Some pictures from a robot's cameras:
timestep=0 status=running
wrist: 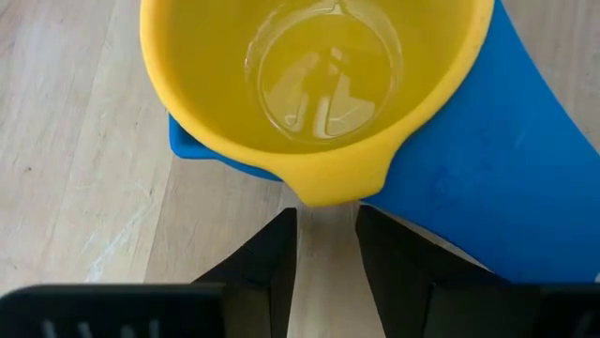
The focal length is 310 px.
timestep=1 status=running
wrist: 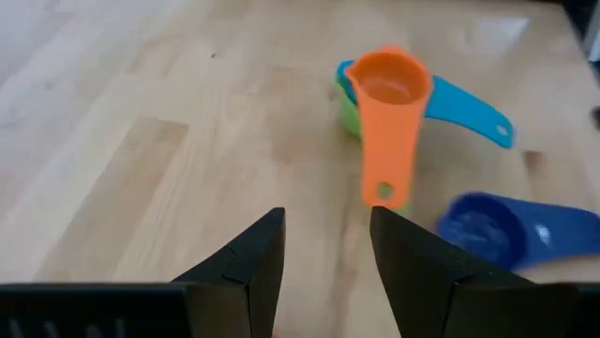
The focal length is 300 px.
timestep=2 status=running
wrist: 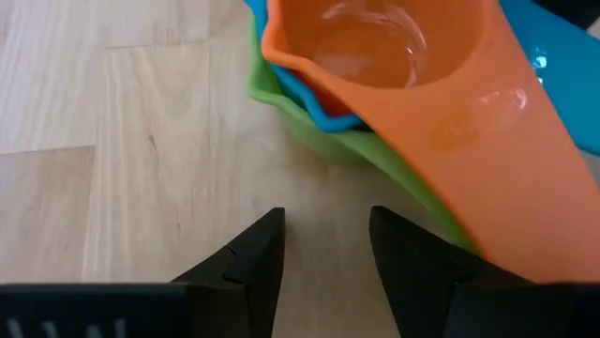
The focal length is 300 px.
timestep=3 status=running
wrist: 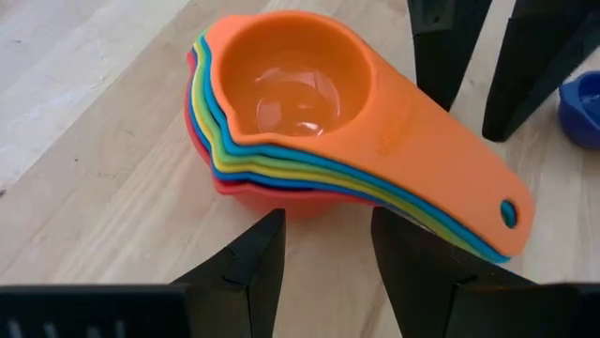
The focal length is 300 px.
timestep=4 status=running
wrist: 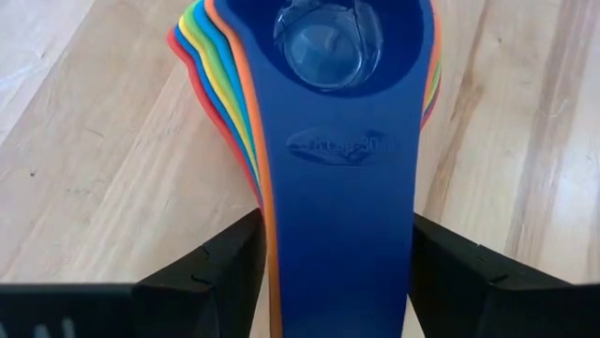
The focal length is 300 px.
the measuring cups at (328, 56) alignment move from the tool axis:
left by 0 centimeters / up by 6 centimeters
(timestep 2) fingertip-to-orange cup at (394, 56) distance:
6 centimeters
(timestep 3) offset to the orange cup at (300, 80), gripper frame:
left by 1 centimeter / up by 5 centimeters / forward by 3 centimeters
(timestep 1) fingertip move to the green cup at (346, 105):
right by 2 centimeters / up by 2 centimeters / forward by 15 centimeters
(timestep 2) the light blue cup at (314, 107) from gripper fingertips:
5 centimeters
